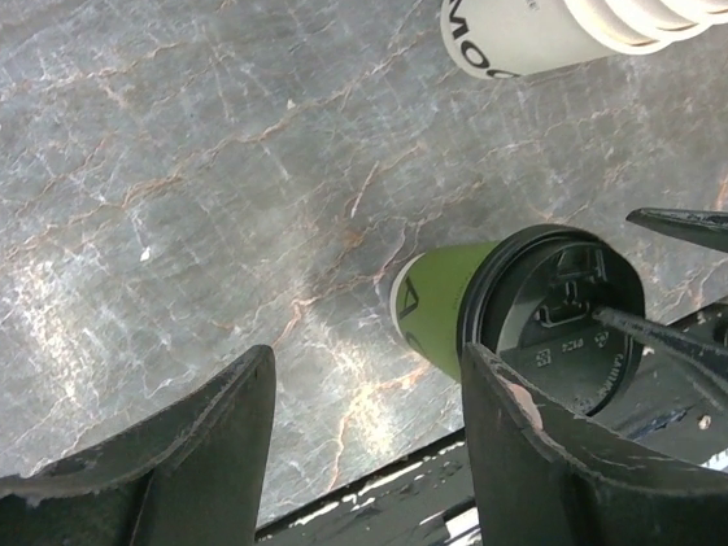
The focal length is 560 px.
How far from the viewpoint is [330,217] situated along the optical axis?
1.011 ft

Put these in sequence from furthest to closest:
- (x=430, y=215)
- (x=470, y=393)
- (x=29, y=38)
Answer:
(x=430, y=215)
(x=29, y=38)
(x=470, y=393)

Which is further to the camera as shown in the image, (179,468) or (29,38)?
(29,38)

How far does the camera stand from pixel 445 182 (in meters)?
0.332

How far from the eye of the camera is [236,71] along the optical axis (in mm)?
285

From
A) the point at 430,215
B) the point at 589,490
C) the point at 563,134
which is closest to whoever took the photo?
the point at 589,490

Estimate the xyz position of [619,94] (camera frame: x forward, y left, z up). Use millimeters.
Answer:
(374, -171, 120)

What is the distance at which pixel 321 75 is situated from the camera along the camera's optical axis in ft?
0.985

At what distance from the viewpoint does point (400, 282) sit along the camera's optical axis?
12.22 inches

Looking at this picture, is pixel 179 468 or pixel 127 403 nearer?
pixel 179 468

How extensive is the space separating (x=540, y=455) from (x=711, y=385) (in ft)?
0.593

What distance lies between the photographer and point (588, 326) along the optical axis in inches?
9.01

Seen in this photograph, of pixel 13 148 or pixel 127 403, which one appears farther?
pixel 127 403

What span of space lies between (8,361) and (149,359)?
6.1cm

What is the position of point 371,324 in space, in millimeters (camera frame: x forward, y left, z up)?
(322, -5, -30)

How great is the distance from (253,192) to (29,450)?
0.164 metres

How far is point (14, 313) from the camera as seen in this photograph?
0.258 m

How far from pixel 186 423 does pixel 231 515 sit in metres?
0.023

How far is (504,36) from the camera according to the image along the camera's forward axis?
0.896 ft

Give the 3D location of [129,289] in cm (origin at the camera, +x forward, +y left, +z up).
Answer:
(27.5, 11.4, -0.8)

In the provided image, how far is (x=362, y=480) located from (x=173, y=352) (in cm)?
13.6

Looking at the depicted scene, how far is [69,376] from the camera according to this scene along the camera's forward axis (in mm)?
268

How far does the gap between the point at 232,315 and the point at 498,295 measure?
0.471 feet
